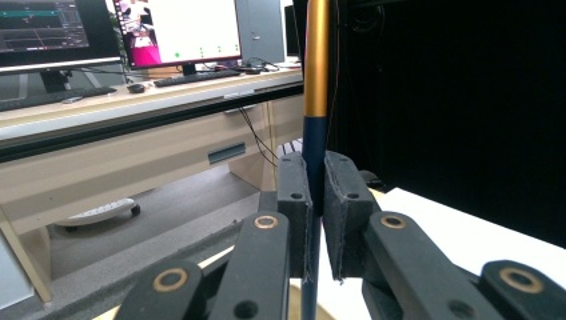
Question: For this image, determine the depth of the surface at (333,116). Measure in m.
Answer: About 1.382 m.

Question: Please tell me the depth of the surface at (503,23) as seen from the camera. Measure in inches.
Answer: Looks like 36.4 in.

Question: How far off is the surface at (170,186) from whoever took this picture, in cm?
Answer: Close to 207.5 cm.

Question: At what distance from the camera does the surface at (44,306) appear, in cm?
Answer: Its depth is about 117.1 cm.

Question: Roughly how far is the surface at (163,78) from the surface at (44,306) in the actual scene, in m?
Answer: Roughly 1.207 m.

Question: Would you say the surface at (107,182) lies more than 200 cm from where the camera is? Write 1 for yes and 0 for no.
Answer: 0

